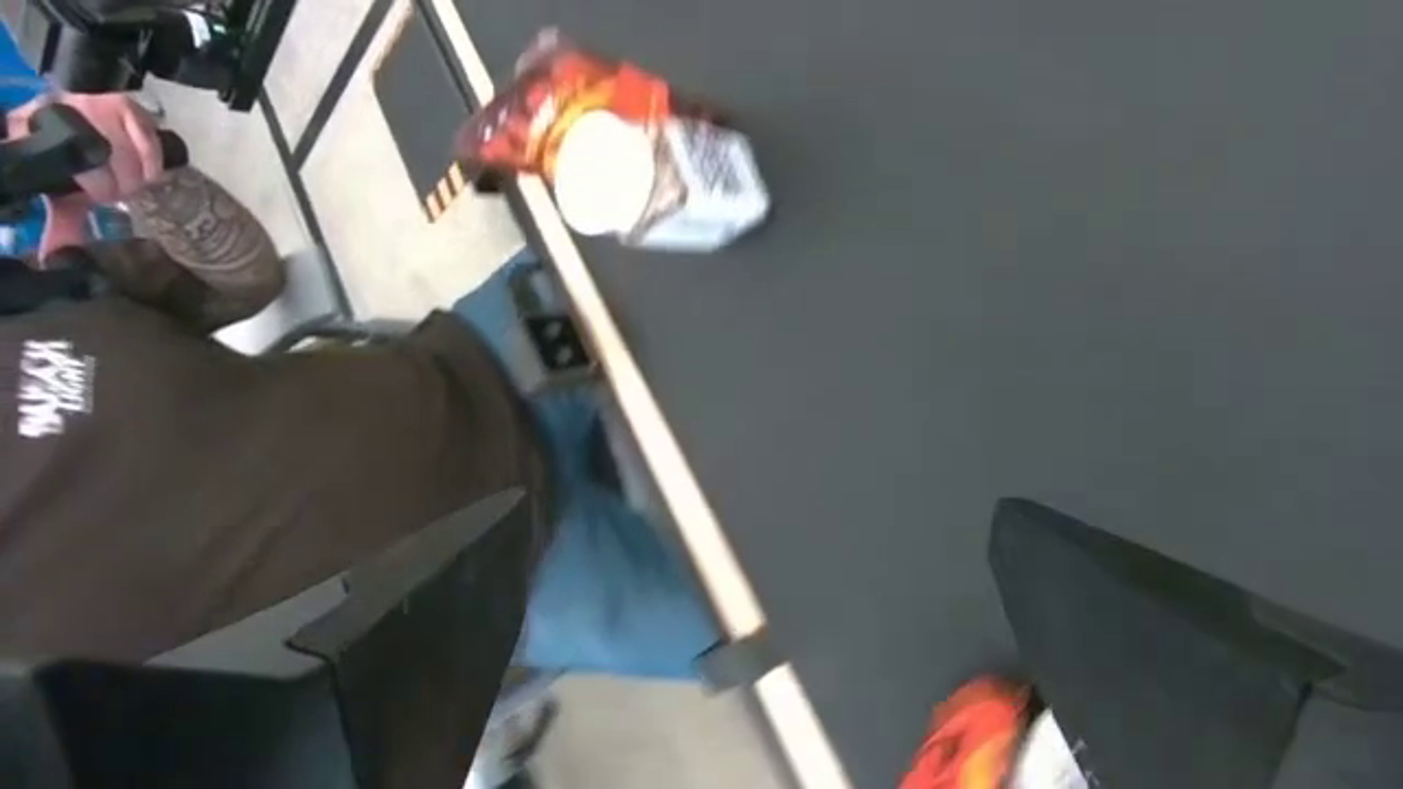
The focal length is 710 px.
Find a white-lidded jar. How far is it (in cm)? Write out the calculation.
Pixel: (665, 189)
Endpoints: (655, 246), (666, 119)
Apparent span = √((666 − 655)² + (246 − 119)²) = 127 px
Real span ≈ 5.4 cm
Distance = focal length × real span / apparent span = 710 × 5.4 / 127 = 30.2 cm
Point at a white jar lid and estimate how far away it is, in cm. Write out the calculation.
Pixel: (606, 161)
Endpoints: (592, 233), (615, 117)
Apparent span = √((615 − 592)² + (233 − 117)²) = 118 px
Real span ≈ 4.8 cm
Distance = focal length × real span / apparent span = 710 × 4.8 / 118 = 28.9 cm
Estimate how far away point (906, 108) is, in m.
0.320
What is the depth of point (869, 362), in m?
0.351
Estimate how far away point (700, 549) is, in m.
0.437
